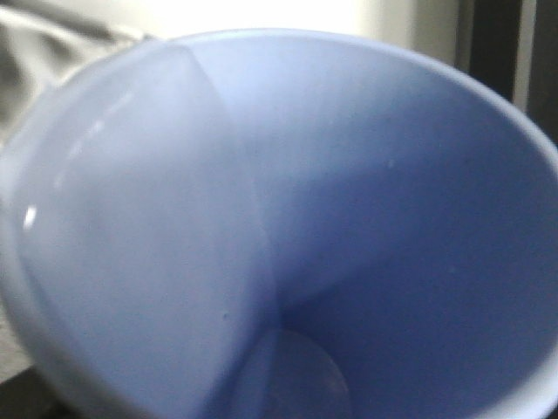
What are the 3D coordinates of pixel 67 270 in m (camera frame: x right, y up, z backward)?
(-0.033, -0.011, -0.069)

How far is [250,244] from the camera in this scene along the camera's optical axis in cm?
11.9

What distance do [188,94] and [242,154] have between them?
0.020 m

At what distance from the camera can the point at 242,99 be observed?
10.0 centimetres

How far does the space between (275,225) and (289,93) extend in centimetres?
3.7

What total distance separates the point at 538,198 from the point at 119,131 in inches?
2.88

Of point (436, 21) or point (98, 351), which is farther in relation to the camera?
point (436, 21)

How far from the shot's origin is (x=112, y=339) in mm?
72

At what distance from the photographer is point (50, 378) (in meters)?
0.051

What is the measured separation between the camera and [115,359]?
0.070 m

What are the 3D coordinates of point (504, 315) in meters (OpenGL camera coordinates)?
(0.034, -0.017, -0.064)

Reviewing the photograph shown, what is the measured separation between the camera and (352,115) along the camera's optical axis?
0.314ft

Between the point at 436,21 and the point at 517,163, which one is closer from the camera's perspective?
the point at 517,163

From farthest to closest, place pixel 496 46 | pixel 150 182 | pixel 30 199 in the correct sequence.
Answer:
1. pixel 496 46
2. pixel 150 182
3. pixel 30 199

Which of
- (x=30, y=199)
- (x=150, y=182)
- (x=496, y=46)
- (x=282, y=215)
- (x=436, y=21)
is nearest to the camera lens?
(x=30, y=199)

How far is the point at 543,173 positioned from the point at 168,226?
73 mm

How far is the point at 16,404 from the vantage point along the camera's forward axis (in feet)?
0.178

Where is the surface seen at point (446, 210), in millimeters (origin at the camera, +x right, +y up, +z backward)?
(33, -2, -83)

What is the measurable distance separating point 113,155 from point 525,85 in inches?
8.32

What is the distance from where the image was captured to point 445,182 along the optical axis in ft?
0.273

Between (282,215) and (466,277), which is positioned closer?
(466,277)

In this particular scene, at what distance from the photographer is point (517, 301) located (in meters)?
0.061

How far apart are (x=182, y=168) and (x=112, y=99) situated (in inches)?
0.88
